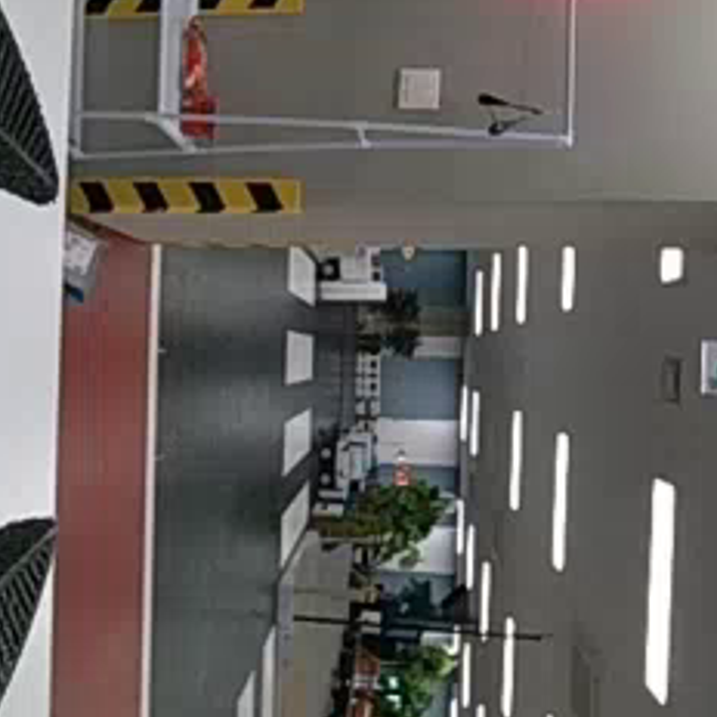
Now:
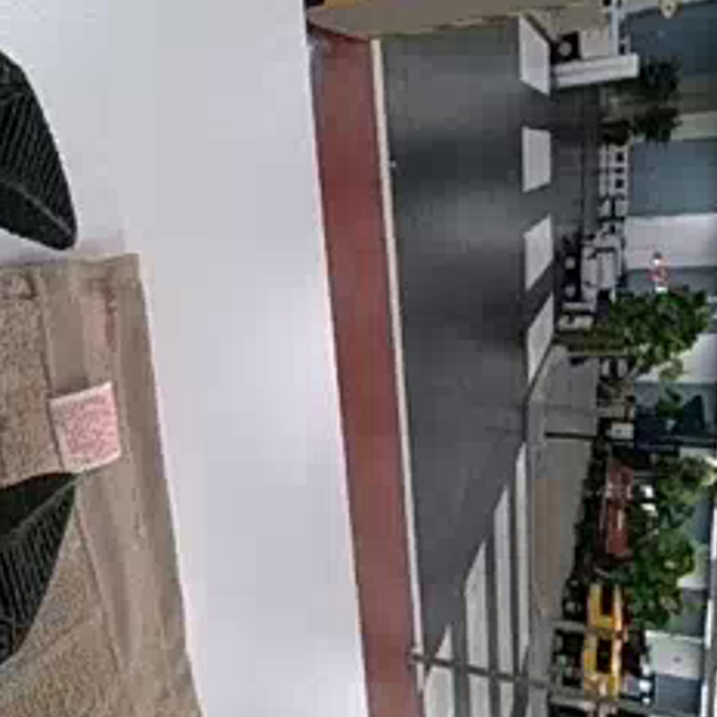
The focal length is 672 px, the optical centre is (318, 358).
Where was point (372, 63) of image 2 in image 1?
[151, 262]
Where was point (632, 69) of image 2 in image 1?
[381, 294]
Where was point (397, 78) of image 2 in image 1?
[174, 277]
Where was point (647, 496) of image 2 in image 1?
[392, 686]
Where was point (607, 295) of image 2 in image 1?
[357, 485]
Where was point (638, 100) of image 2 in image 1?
[388, 319]
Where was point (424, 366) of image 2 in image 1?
[175, 541]
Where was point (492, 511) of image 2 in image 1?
[236, 702]
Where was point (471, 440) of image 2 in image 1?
[218, 621]
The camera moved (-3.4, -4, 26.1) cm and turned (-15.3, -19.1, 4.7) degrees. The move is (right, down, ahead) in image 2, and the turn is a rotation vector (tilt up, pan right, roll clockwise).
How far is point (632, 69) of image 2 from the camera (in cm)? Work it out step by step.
Same point in image 1: (381, 294)
Lens distortion: small
Corrected for the turn = (381, 294) rotated by (15.3, 19.1, -4.7) degrees = (623, 70)
Disparity in x = 623 − 632 = -9 px, too small to triangulate
Estimated depth ≈ 760.5 cm
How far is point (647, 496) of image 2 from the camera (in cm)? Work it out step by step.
Same point in image 1: (392, 686)
Lens distortion: small
Corrected for the turn = (392, 686) rotated by (15.3, 19.1, -4.7) degrees = (640, 489)
Disparity in x = 640 − 647 = -7 px, too small to triangulate
Estimated depth ≈ 1171.6 cm
